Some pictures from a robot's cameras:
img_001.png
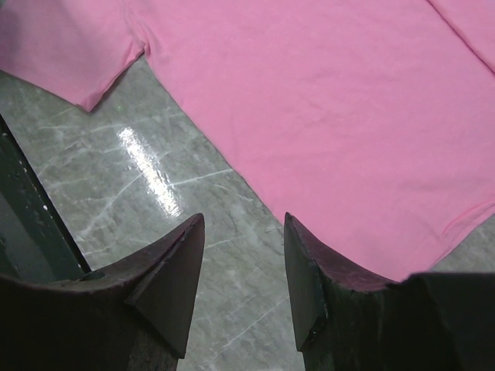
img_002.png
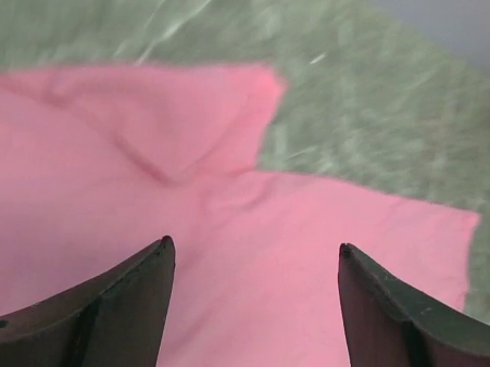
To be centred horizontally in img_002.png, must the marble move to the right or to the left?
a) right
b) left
b
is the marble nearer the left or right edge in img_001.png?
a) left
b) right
a
